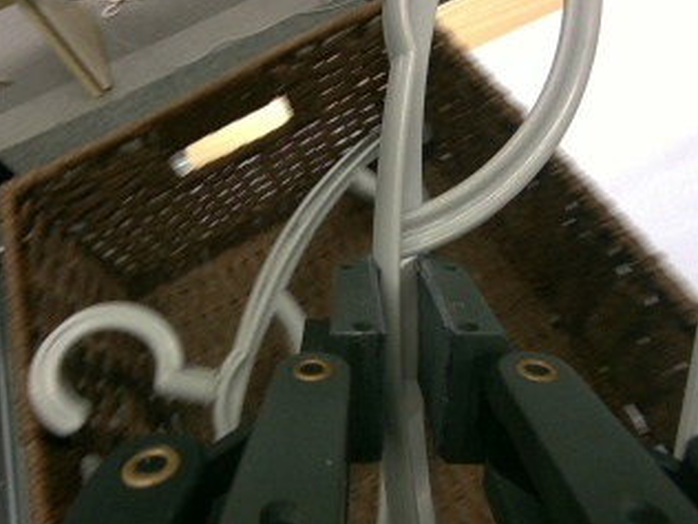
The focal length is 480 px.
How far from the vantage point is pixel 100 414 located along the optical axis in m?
0.24

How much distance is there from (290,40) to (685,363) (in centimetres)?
25.1

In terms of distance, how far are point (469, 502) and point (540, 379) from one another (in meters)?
0.22

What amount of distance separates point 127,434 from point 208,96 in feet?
0.62

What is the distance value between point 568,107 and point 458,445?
69 millimetres

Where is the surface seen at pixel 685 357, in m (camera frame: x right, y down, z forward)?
(0.130, 0.037, 0.182)

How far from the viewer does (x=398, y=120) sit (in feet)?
0.32

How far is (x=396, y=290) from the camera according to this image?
0.306ft

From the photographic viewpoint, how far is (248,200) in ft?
1.13

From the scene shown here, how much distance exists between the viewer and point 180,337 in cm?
32.7

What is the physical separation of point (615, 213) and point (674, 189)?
0.18 metres

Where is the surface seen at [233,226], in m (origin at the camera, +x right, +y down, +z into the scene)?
(-0.086, -0.026, 0.357)

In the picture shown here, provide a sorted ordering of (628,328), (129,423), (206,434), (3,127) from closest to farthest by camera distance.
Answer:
1. (628,328)
2. (129,423)
3. (206,434)
4. (3,127)

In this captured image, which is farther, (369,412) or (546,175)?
(546,175)

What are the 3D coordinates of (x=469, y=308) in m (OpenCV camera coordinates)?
(0.021, 0.008, 0.083)

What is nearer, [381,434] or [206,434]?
[381,434]

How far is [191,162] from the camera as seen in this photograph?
30.2 centimetres

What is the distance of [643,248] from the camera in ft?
0.60

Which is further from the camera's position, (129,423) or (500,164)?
(129,423)

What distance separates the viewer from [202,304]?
0.34m

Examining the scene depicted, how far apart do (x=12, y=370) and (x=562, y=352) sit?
49.19 inches

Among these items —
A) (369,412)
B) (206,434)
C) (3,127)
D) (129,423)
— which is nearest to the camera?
(369,412)

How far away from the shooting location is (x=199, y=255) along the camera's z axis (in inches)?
13.97
